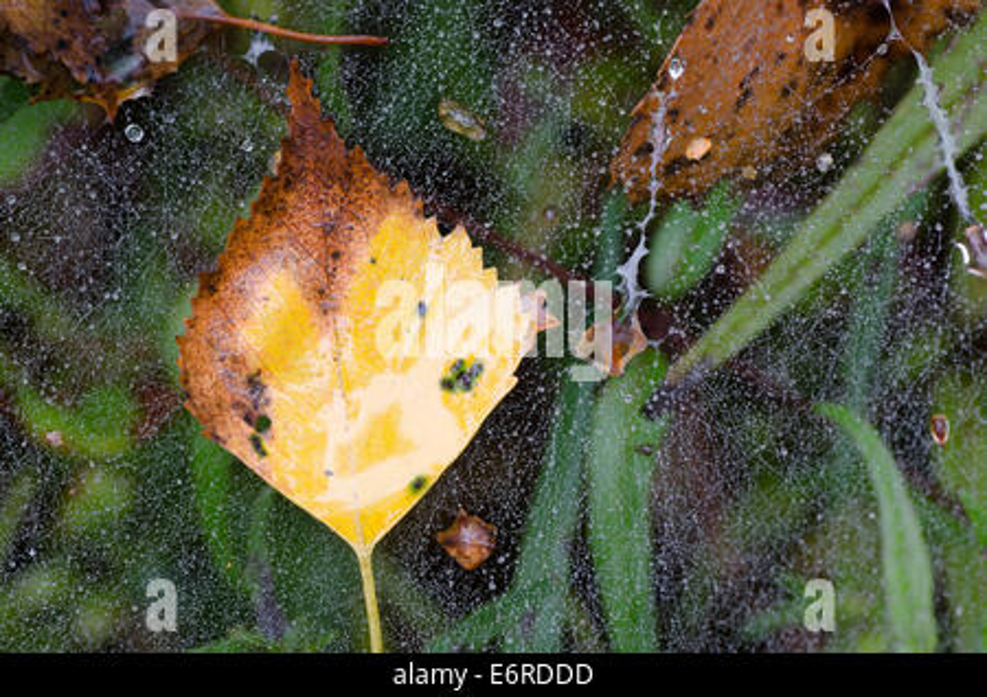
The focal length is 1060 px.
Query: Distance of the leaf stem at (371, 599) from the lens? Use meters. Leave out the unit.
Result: 0.105
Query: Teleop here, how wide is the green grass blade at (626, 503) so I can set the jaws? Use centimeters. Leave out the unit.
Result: 0.6
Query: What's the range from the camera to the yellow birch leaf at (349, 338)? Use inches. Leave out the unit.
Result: 3.8
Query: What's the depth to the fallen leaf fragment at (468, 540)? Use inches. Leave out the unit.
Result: 4.2
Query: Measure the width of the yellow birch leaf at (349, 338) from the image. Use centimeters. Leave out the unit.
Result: 3.3
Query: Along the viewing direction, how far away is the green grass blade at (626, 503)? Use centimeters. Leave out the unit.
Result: 10.5
